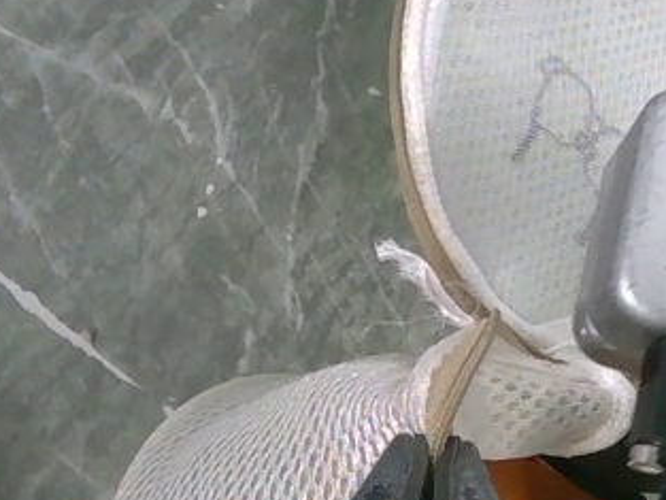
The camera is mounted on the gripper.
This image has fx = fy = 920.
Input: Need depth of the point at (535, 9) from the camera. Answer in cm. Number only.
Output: 24.7
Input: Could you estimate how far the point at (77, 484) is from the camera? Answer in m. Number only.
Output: 0.336
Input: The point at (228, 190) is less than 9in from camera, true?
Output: no
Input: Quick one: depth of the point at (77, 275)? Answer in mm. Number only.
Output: 367
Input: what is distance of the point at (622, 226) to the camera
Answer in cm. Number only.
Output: 12.6
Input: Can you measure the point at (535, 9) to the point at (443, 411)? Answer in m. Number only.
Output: 0.115
